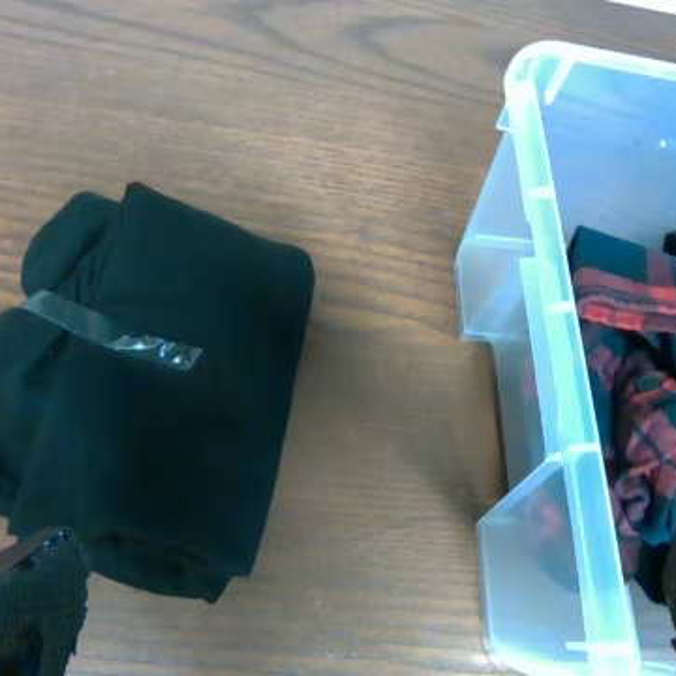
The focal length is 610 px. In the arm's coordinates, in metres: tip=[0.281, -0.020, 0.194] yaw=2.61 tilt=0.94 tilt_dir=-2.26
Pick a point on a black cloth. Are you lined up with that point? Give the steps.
Black cloth: at (61, 432)
Spot straight below the gripper: (265, 615)
Offset right in the picture ≈ -0.089 m
Offset up in the picture ≈ 0.063 m
Picture right, in the arm's axes = (cos(yaw), sin(yaw)) = (cos(2.61), sin(2.61)) = (-0.862, 0.507)
Picture up, in the arm's axes = (-sin(yaw), cos(yaw)) = (-0.507, -0.862)
Move = offset right × picture right + offset up × picture up = -0.089 × (-0.862, 0.507) + 0.063 × (-0.507, -0.862) = (0.045, -0.099) m
Goal = tip + move = (0.281, -0.020) + (0.045, -0.099) = (0.326, -0.119) m
Distance to move = √(0.045² + (-0.099)²) = 0.109 m
Lined up (within 0.02 m)? 0.109 ≥ 0.02, so no
